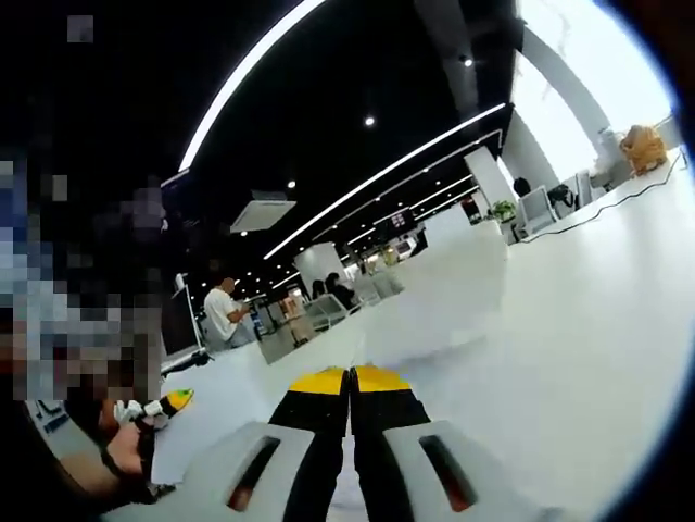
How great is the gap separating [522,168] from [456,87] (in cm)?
302.5

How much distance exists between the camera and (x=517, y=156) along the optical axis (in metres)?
3.830

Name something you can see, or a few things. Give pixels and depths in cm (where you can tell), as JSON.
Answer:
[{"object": "person", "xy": [223, 313], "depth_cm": 207.7}, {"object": "white desk", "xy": [592, 359]}]

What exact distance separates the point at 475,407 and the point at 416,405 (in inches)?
5.90

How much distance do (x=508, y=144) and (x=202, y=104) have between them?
235.80 inches

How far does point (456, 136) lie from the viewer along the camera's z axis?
3871 mm

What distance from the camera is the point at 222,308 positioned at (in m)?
2.083

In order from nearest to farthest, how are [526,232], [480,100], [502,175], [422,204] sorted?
1. [526,232]
2. [480,100]
3. [502,175]
4. [422,204]

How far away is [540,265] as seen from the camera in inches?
15.73

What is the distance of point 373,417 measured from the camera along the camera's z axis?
66mm

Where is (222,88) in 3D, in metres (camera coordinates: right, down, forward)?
(-0.925, -1.295, 1.113)

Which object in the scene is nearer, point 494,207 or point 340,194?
point 494,207

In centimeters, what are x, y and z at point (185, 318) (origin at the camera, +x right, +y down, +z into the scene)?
(-60.8, 19.9, 68.2)

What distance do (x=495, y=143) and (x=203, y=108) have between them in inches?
240.44

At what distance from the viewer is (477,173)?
4518 millimetres

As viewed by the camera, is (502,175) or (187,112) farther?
(502,175)

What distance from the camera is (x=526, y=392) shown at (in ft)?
0.433

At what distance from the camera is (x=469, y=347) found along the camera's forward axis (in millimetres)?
281
